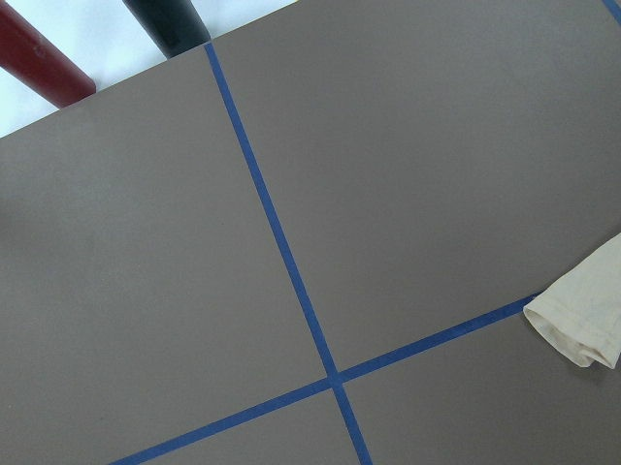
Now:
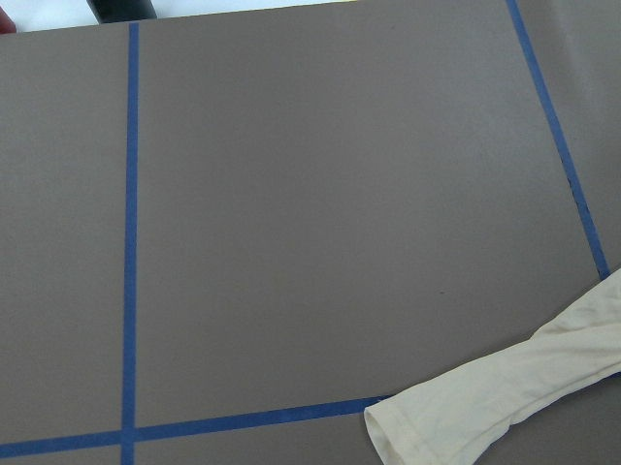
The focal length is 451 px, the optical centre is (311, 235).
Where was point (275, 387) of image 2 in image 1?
[440, 311]
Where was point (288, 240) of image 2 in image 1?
[409, 189]
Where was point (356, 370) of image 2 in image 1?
[505, 279]
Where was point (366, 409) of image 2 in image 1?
[524, 307]
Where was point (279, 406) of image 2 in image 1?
[450, 325]
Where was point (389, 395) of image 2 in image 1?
[541, 291]
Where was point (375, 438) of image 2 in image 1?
[541, 328]
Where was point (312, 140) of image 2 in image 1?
[400, 97]
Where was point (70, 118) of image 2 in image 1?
[188, 143]
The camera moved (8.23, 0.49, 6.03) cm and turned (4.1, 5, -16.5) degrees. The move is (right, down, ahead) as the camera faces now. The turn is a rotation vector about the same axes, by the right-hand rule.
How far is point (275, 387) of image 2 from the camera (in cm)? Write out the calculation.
Match in image 1: (440, 311)
Lens distortion: small
Without the rotation = (440, 311) rotated by (-4.1, -5, 16.5) degrees = (369, 371)
Shift in x = 369 - 275 = 94 px
Pixels from centre = 369 - 311 = 58 px
Depth = (focal length * move right - pixels from centre * move ahead) / shift = (451 * 8.23 - 58 * 6.03) / 94 = (3711.73 - 349.74) / 94 = 3361.99 / 94 = 35.8 cm
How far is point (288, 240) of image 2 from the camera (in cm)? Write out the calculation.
Match in image 1: (409, 189)
Lens distortion: small
Without the rotation = (409, 189) rotated by (-4.1, -5, 16.5) degrees = (373, 245)
Shift in x = 373 - 288 = 85 px
Pixels from centre = 373 - 311 = 62 px
Depth = (focal length * move right - pixels from centre * move ahead) / shift = (451 * 8.23 - 62 * 6.03) / 85 = (3711.73 - 373.86) / 85 = 3337.87 / 85 = 39.3 cm
